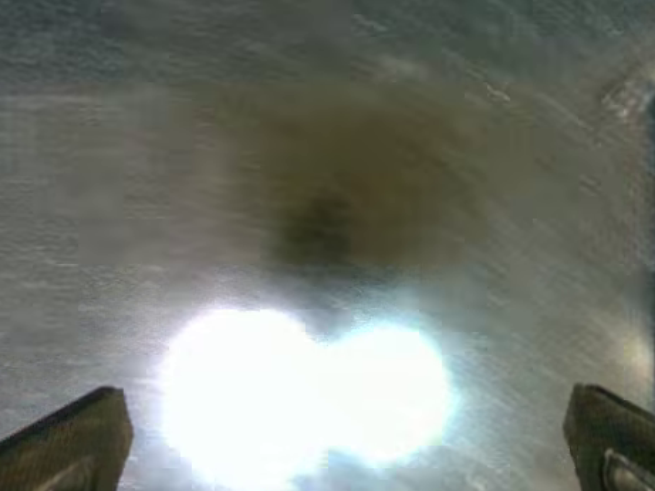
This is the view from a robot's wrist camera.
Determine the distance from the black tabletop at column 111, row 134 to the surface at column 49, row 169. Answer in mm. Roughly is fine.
34 millimeters
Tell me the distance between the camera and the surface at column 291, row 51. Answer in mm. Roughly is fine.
223 millimeters
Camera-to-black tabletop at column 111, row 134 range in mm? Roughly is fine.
225 millimeters
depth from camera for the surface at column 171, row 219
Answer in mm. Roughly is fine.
226 millimeters
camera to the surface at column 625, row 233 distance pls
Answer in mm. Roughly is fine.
225 millimeters
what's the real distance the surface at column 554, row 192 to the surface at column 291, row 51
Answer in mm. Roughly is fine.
145 millimeters
